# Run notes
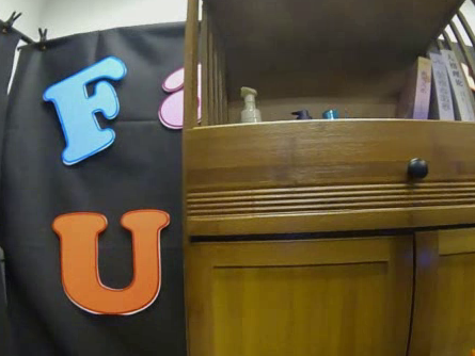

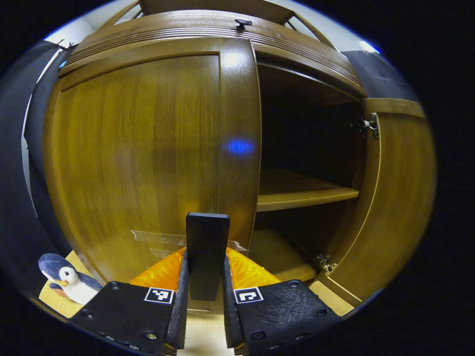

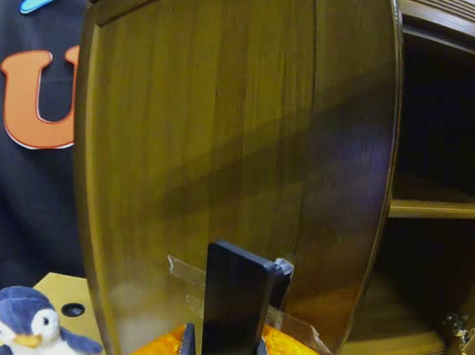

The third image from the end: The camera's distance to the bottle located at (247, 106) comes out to 30.0 inches.
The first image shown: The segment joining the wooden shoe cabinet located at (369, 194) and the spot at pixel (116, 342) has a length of 28.4 inches.
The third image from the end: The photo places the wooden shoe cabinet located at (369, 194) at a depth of 14.1 inches.
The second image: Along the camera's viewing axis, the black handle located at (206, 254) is 4.2 inches out.
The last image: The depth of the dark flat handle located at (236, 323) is 4.6 inches.
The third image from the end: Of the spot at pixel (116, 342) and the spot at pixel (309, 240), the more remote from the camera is the spot at pixel (116, 342).
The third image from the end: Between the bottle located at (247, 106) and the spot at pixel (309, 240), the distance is 19.2 inches.
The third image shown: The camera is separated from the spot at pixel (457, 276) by 14.8 inches.
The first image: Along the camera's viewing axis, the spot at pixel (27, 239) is 28.2 inches out.
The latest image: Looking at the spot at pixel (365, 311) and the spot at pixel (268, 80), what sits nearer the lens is the spot at pixel (268, 80).
